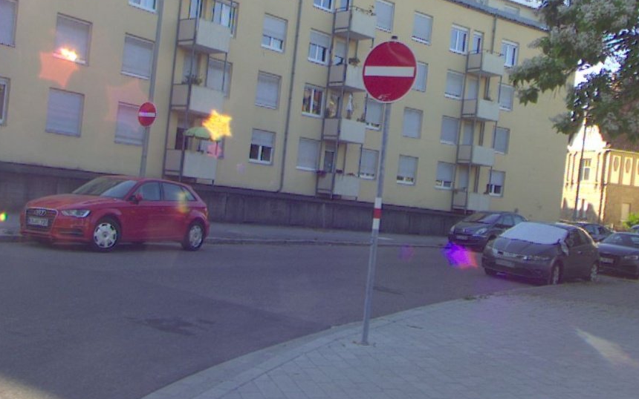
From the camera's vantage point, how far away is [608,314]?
1180 cm

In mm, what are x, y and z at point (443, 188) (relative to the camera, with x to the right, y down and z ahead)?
(7708, -681, 45953)

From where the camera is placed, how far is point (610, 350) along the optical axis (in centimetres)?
834

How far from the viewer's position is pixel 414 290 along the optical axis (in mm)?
13330

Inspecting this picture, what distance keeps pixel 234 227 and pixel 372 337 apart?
15997mm

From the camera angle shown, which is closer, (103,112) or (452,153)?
(103,112)

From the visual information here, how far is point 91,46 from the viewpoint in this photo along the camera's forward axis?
2884 cm

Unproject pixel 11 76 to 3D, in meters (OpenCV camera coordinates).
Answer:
(-11.09, -4.26, 26.18)

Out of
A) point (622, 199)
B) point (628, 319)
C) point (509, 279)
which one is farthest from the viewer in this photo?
point (622, 199)

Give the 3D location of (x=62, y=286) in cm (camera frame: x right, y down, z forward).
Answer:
(-314, 102, 887)

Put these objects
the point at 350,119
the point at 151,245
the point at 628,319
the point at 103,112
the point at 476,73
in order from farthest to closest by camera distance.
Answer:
the point at 476,73
the point at 350,119
the point at 103,112
the point at 151,245
the point at 628,319

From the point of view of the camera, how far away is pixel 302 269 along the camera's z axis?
14.0 meters

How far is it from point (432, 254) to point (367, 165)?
1908 centimetres

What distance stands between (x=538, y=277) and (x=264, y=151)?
2284 centimetres

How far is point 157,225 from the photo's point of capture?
1437 cm

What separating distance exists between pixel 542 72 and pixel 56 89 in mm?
20764

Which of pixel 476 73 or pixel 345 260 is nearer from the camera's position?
pixel 345 260

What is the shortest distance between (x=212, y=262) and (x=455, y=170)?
113ft

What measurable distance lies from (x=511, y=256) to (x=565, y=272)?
1438 mm

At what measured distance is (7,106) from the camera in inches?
1032

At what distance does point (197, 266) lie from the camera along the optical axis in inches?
494

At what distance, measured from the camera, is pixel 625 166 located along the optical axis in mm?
73644

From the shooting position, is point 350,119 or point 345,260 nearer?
point 345,260
